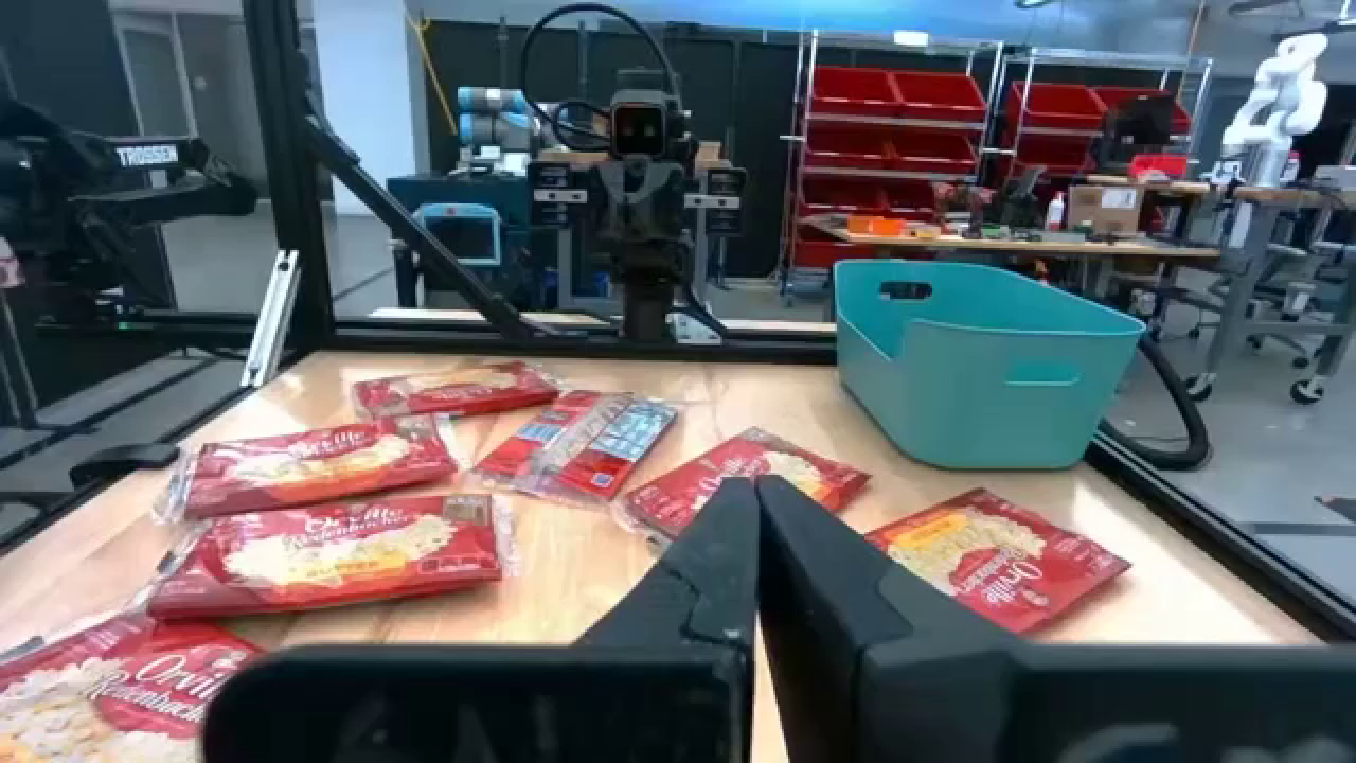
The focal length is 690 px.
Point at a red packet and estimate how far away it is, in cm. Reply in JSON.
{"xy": [492, 388], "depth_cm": 62.0}
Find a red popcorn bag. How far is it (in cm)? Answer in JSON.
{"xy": [312, 558], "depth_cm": 36.6}
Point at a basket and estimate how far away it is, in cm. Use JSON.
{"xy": [982, 357], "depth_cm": 48.3}
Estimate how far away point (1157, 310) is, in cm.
366.5
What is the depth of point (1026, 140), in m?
3.989
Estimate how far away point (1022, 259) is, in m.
3.136
